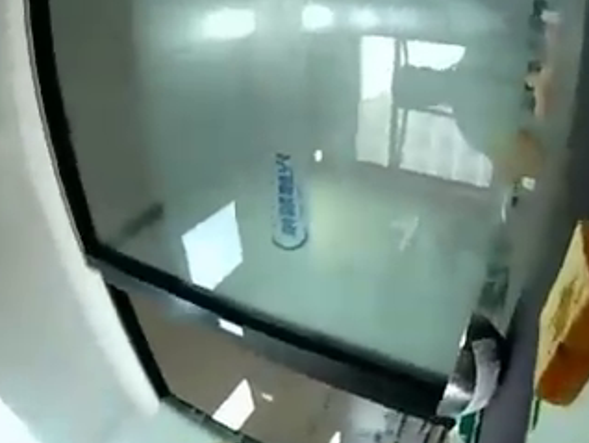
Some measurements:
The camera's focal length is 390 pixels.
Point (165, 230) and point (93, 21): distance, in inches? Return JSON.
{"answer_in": 27.6}
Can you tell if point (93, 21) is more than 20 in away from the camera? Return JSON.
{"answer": true}
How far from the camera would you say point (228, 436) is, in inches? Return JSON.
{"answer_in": 67.5}
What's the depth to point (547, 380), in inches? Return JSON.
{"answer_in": 8.1}
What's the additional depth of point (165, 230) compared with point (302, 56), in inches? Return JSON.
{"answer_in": 18.4}
